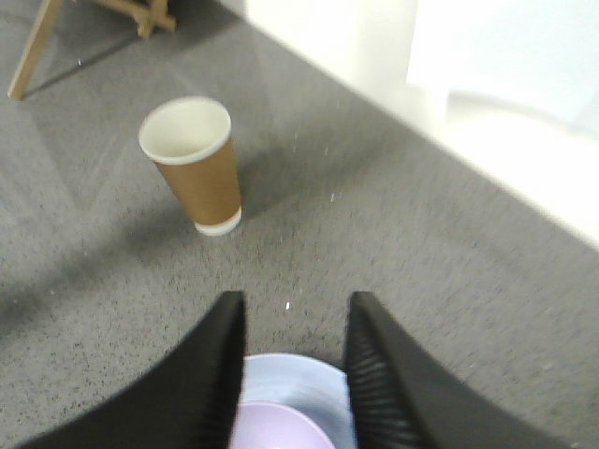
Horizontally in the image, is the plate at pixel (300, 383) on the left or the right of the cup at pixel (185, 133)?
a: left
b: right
b

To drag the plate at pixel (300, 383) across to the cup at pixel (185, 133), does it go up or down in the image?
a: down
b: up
b

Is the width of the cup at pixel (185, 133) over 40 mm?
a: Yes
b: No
a

